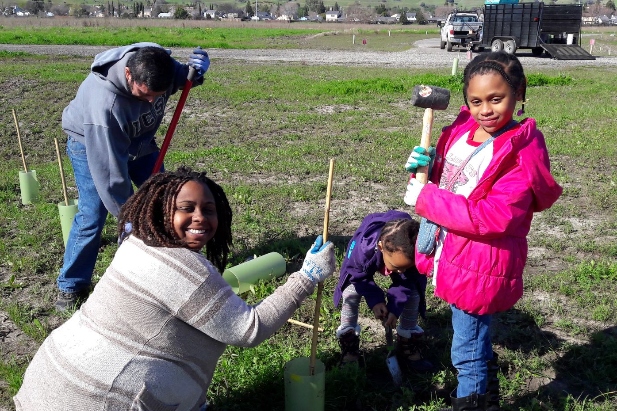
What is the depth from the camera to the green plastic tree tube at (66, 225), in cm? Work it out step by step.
Opposite edges: (59, 202), (65, 245)
True size across the view ≈ 35.5 cm
Size in pixels = √((65 - 59)² + (245 - 202)²) = 43 px
Focal length ≈ 590 px
Distance from the camera = focal length · true size / size in pixels = 590 · 35.5 / 43 = 487.1 cm
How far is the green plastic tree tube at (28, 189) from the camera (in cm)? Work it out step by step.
Opposite edges: (27, 171), (31, 204)
True size across the view ≈ 32.8 cm
Size in pixels = √((31 - 27)² + (204 - 171)²) = 33 px
Distance from the camera = focal length · true size / size in pixels = 590 · 32.8 / 33 = 586.4 cm
